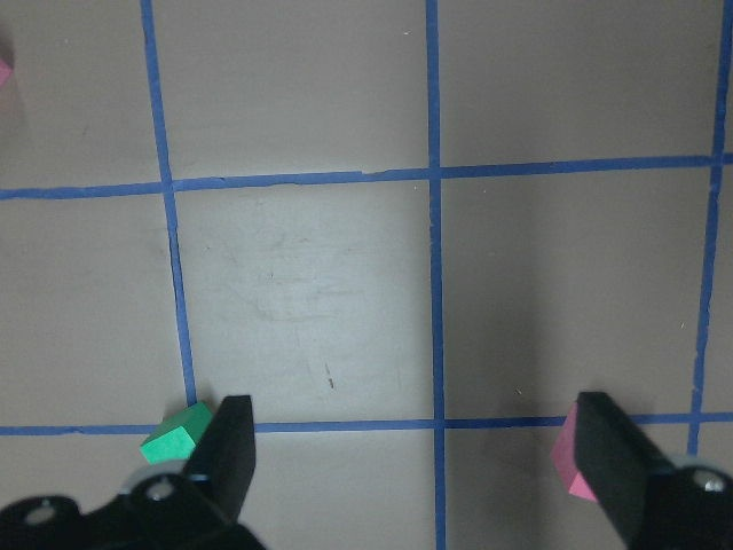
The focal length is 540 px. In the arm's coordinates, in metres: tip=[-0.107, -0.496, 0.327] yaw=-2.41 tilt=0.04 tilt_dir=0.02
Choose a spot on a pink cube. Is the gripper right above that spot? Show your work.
Pink cube: pixel (564, 452)
Spot straight below the gripper: (407, 249)
Error right in the image ≈ 0.144 m
Error up in the image ≈ -0.188 m
Image right, in the arm's axes = (cos(yaw), sin(yaw)) = (cos(-2.41), sin(-2.41)) = (-0.744, -0.668)
Image up, in the arm's axes = (-sin(yaw), cos(yaw)) = (0.668, -0.744)
Move = error right · image right + error up · image up = 0.144 · (-0.744, -0.668) + (-0.188) · (0.668, -0.744) = (-0.233, 0.044) m
Target = tip + move = (-0.107, -0.496) + (-0.233, 0.044) = (-0.340, -0.452) m
Length of the move = √((-0.233)² + 0.044²) = 0.237 m
Lined up (within 0.02 m)? 0.237 ≥ 0.02, so no
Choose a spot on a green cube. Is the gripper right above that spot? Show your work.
Green cube: pixel (174, 440)
Spot straight below the gripper: (407, 249)
Error right in the image ≈ -0.214 m
Error up in the image ≈ -0.171 m
Image right, in the arm's axes = (cos(yaw), sin(yaw)) = (cos(-2.41), sin(-2.41)) = (-0.744, -0.668)
Image up, in the arm's axes = (-sin(yaw), cos(yaw)) = (0.668, -0.744)
Move = error right · image right + error up · image up = -0.214 · (-0.744, -0.668) + (-0.171) · (0.668, -0.744) = (0.045, 0.270) m
Target = tip + move = (-0.107, -0.496) + (0.045, 0.270) = (-0.062, -0.226) m
Length of the move = √(0.045² + 0.270²) = 0.274 m
Lined up (within 0.02 m)? 0.274 ≥ 0.02, so no
